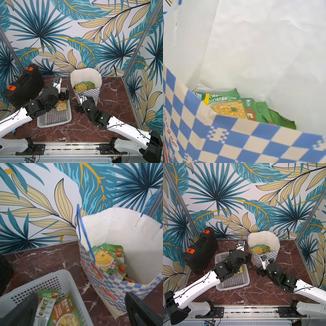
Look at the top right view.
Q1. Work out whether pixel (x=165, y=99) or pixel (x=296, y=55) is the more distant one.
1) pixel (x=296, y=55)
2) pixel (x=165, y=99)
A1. 1) pixel (x=296, y=55)

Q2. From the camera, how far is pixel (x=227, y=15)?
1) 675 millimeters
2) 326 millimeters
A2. 2) 326 millimeters

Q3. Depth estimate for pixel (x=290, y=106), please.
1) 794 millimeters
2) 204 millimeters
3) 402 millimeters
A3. 3) 402 millimeters

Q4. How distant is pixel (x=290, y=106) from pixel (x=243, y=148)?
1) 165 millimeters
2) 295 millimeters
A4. 2) 295 millimeters

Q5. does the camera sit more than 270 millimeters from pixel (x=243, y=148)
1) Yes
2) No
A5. 2) No

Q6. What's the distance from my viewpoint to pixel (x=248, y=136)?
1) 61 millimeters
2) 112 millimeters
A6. 2) 112 millimeters

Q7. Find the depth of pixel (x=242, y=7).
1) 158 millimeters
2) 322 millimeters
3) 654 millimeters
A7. 2) 322 millimeters

